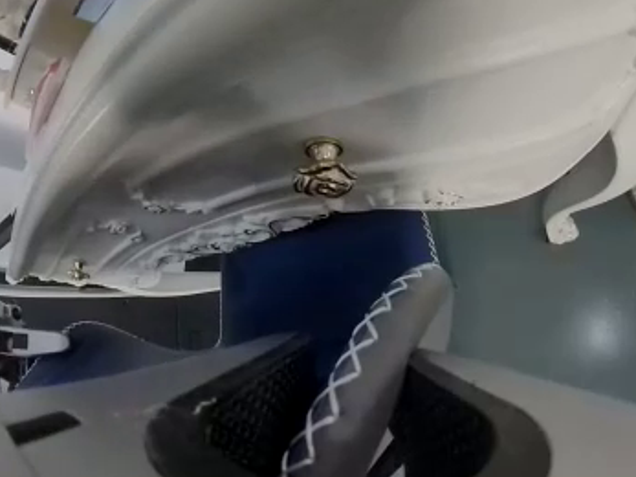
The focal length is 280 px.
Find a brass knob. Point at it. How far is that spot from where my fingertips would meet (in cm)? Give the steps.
Where the fingertips would meet: at (331, 340), depth ≈ 10.7 cm
Brass knob: at (325, 180), depth ≈ 13.0 cm
Forward = object depth − fingertip depth = 13.0 − 10.7 = 2.3 cm
Right of the fingertips ≈ -0.4 cm
Down from the fingertips ≈ -6.7 cm
Straight-line distance = √(forward² + right² + down²) = √(2.3² + (-0.4)² + (-6.7)²) = 7.1 cm
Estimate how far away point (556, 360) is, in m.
0.540
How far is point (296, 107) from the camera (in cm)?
10.0
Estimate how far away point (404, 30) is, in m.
0.070
